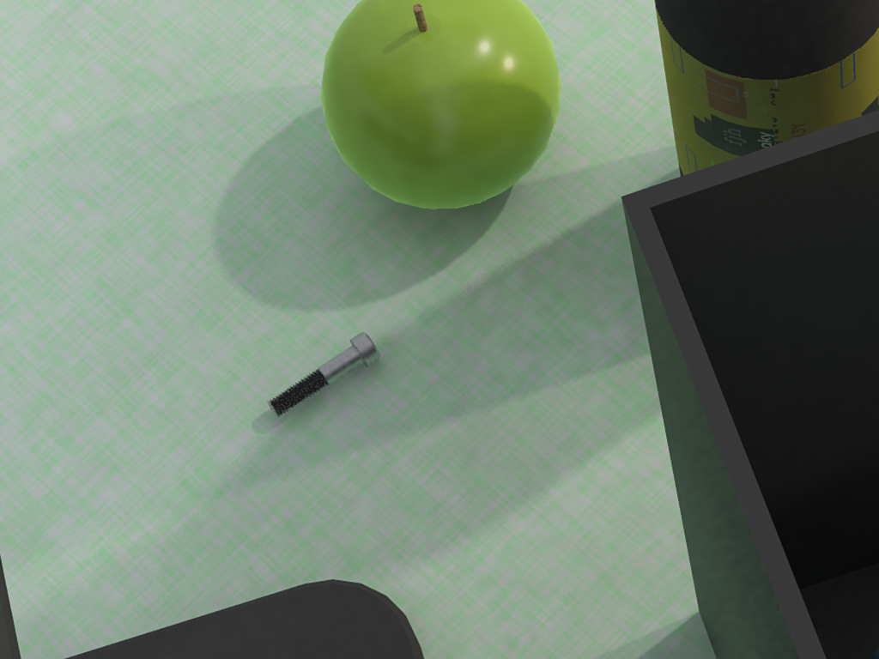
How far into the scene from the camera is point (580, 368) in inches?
29.35

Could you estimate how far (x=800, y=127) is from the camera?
0.66 meters

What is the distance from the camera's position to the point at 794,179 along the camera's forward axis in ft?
1.70

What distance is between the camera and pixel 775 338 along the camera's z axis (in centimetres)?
57.4

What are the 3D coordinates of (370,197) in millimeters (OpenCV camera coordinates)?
(-20, -39, 782)

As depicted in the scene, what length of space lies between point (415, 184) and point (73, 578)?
145 mm

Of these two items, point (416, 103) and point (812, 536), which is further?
point (416, 103)

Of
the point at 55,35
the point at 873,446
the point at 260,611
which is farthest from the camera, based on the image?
the point at 55,35

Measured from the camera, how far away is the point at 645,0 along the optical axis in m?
0.80

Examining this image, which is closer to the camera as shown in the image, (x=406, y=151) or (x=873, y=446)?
(x=873, y=446)

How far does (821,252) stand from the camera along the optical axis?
0.55 meters

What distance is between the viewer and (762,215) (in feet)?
1.73

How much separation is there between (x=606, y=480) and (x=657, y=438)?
1.9cm

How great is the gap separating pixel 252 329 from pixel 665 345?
0.26m

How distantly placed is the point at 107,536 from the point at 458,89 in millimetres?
159

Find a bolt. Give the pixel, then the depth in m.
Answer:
(327,373), 0.749 m

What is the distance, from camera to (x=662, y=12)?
65.1 centimetres

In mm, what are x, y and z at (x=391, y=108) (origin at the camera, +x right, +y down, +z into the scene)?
(-13, -61, 728)
